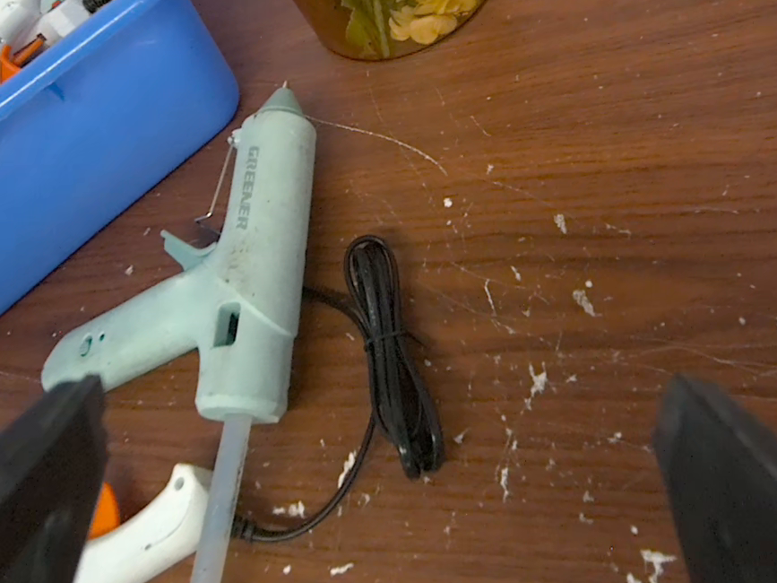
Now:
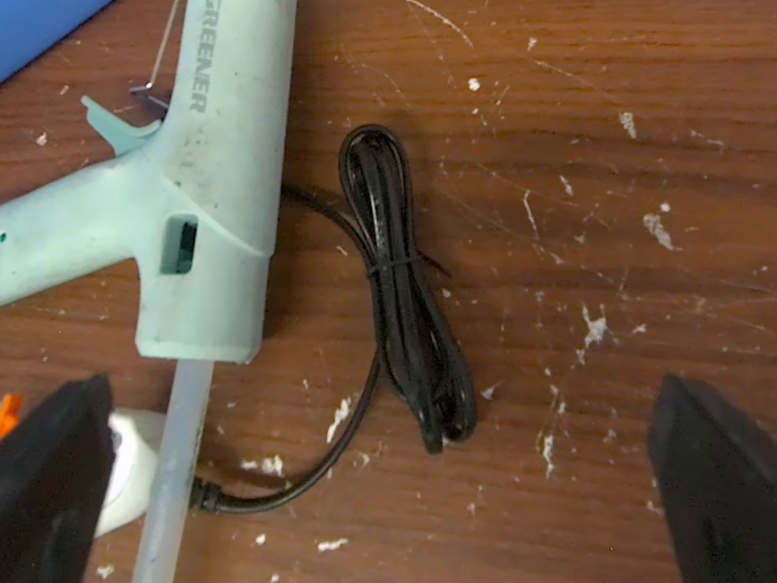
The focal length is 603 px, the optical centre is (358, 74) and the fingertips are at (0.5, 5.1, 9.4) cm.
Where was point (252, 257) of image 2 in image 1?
[280, 335]
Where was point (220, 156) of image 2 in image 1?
[257, 259]
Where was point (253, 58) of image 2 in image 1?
[281, 189]
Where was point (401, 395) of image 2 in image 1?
[390, 441]
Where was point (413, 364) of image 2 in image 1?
[397, 412]
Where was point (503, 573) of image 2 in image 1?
[471, 581]
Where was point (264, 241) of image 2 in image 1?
[289, 324]
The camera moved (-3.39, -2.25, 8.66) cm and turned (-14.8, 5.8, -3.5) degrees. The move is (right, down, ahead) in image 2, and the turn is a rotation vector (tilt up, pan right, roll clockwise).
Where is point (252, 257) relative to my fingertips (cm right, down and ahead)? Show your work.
Match in image 1: (280, 335)
Lens distortion: small, but non-square pixels can throw off triangulation
Depth ≈ 20.0 cm
Right of the camera ≈ -3.5 cm
Down from the camera ≈ 5.7 cm
Offset = (right, down, depth) − fingertips = (-3.5, 5.7, 20.0) − (0.5, 5.1, 9.4) = (-4.0, 0.6, 10.6) cm
Between the fingers? no
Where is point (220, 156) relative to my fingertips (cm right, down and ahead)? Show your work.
Match in image 1: (257, 259)
Lens distortion: small, but non-square pixels can throw off triangulation
Depth ≈ 20.5 cm
Right of the camera ≈ -4.7 cm
Down from the camera ≈ 2.6 cm
Offset = (right, down, depth) − fingertips = (-4.7, 2.6, 20.5) − (0.5, 5.1, 9.4) = (-5.2, -2.5, 11.1) cm
Between the fingers? no
